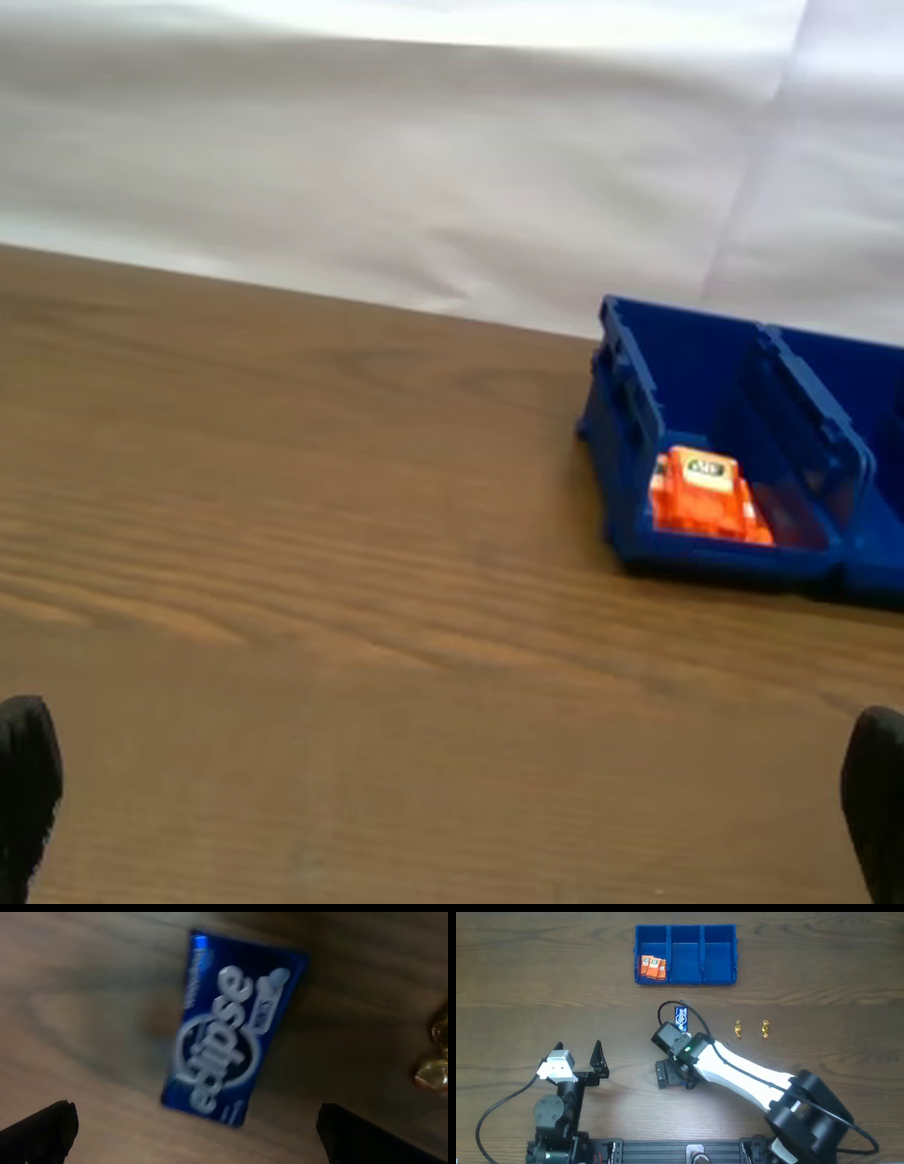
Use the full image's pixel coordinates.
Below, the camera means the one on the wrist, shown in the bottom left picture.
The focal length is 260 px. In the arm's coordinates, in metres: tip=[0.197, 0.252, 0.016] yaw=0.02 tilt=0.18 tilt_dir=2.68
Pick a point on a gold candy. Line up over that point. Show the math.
Gold candy: pixel (437, 1072)
Going straight down, the gripper lands at: (207, 1078)
Offset right in the picture ≈ 0.094 m
Offset up in the picture ≈ 0.008 m
Picture right, in the arm's axes = (cos(yaw), sin(yaw)) = (cos(0.02), sin(0.02)) = (1.000, 0.020)
Picture up, in the arm's axes = (-sin(yaw), cos(yaw)) = (-0.020, 1.000)
Move = offset right × picture right + offset up × picture up = 0.094 × (1.000, 0.020) + 0.008 × (-0.020, 1.000) = (0.094, 0.010) m
New position = tip + move = (0.197, 0.252) + (0.094, 0.010) = (0.291, 0.262) m
Distance to move = √(0.094² + 0.010²) = 0.095 m
Lined up before moving (within 0.02 m)? 0.095 ≥ 0.02, so no
